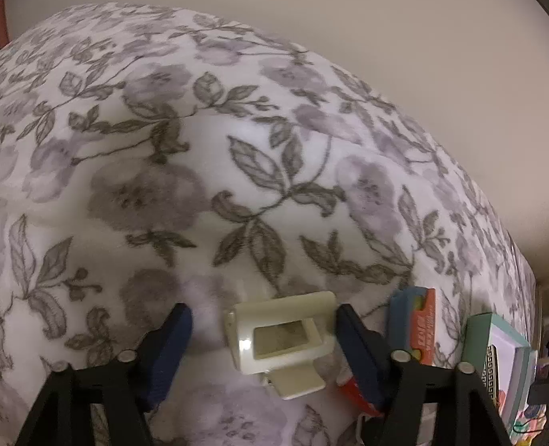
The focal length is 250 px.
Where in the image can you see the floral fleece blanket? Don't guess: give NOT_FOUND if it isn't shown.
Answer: (222, 149)
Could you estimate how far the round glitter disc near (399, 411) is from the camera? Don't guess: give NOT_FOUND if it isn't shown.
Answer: NOT_FOUND
